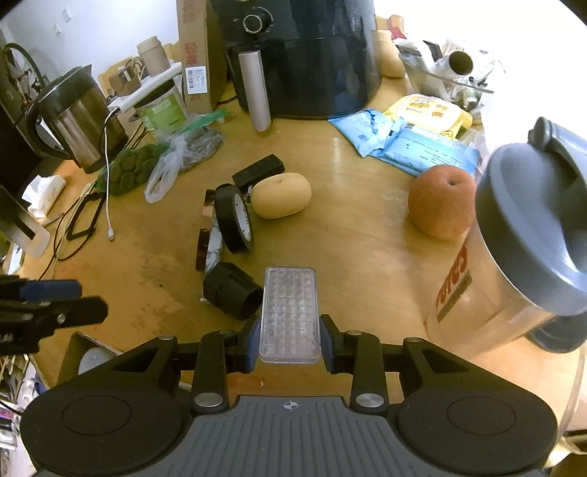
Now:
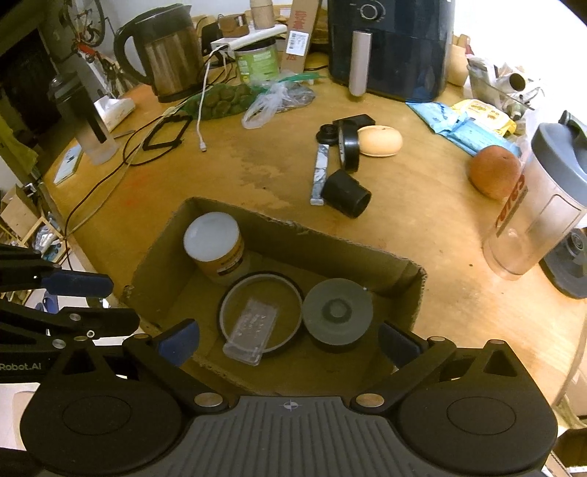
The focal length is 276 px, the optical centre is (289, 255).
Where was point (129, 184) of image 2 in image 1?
hidden
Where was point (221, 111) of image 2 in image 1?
[126, 185]
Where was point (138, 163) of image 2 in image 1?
[64, 258]
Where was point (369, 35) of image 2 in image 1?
[256, 54]
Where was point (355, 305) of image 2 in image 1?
hidden
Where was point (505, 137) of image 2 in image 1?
[458, 137]
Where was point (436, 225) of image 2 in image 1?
[356, 306]
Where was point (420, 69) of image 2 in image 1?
[336, 75]
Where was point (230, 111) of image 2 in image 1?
[136, 182]
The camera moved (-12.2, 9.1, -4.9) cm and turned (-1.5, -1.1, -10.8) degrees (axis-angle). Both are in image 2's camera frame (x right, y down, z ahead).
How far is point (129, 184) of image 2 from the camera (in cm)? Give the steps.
Match in image 1: hidden, so can't triangulate
Estimated depth ≈ 41.9 cm
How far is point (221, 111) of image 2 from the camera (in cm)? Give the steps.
Match in image 1: (126, 185)
Lens distortion: too large to triangulate
Estimated depth ≈ 47.7 cm
